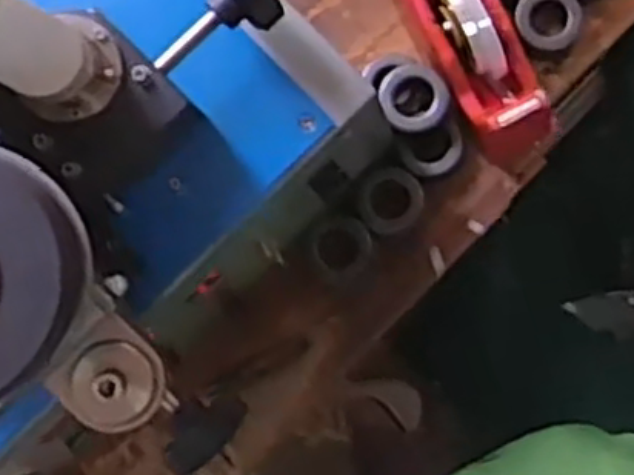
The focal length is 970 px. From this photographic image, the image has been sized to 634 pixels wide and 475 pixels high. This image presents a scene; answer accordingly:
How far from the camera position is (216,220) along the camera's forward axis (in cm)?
72.6

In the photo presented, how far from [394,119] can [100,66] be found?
28.9cm

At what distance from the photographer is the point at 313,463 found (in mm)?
1370

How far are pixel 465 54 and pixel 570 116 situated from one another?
653 millimetres

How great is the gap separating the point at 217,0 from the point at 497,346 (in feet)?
2.953

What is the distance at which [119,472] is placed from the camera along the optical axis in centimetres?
90.1

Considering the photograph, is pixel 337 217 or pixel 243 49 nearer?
pixel 243 49

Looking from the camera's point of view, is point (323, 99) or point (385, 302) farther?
point (385, 302)

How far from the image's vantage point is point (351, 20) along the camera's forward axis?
919 mm

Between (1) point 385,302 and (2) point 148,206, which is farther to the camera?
(1) point 385,302

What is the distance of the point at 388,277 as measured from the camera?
919 mm

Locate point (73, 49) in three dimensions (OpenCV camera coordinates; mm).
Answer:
(-145, -113, 597)

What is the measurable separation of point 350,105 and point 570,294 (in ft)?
2.521

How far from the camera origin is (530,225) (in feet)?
4.617

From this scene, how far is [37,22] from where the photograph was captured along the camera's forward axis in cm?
58.8

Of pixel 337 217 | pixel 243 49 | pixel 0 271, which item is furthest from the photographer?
pixel 337 217

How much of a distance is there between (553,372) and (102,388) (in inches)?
36.61

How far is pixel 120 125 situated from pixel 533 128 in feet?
1.292

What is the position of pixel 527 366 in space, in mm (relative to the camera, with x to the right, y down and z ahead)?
(309, 190, 1414)

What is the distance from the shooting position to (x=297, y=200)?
0.778 m

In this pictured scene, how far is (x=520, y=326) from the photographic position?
141.2cm

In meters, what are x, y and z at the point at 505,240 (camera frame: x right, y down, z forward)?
(0.278, 0.005, 1.412)

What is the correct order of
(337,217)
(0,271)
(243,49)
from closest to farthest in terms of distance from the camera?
(0,271), (243,49), (337,217)
